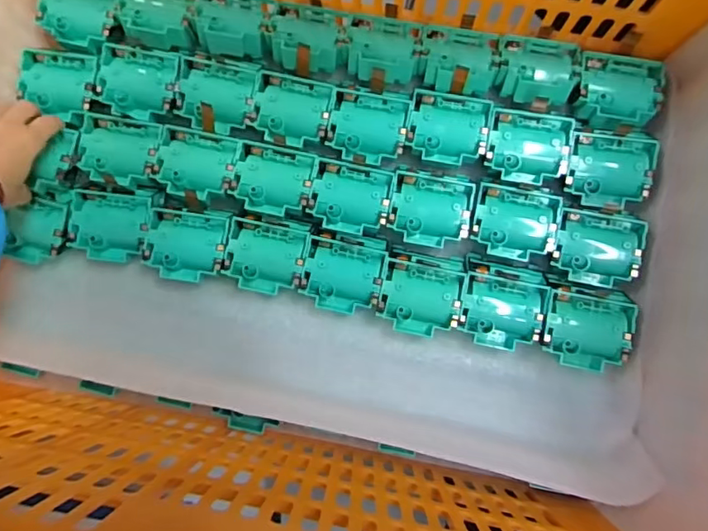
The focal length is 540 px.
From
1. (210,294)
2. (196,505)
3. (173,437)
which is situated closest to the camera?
(196,505)

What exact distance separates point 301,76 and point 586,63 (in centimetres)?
26.9

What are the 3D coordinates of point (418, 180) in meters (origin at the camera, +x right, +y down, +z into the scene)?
(0.060, -0.079, 0.509)

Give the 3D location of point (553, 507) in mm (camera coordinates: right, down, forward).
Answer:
(180, 219, 490)

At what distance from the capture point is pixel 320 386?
50.2 cm

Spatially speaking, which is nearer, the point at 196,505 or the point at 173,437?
the point at 196,505

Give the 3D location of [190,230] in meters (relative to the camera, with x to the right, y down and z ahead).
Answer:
(-0.153, -0.032, 0.505)

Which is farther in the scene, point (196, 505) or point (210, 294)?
point (210, 294)

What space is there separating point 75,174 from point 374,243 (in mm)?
293

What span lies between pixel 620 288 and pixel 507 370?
0.132m

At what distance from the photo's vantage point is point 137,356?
500mm

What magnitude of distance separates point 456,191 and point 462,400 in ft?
0.637

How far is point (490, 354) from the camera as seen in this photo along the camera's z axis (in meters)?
0.517

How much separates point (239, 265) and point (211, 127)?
134mm

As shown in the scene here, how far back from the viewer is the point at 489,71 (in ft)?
1.651

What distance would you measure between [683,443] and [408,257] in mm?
258

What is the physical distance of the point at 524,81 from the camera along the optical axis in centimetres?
49.5

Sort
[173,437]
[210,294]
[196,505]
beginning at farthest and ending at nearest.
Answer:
1. [210,294]
2. [173,437]
3. [196,505]

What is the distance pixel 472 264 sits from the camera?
1.652 feet

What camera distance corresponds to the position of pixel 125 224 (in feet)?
1.662

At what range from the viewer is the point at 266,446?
1.644 ft

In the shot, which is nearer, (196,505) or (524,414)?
(196,505)

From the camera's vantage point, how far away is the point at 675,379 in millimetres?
413
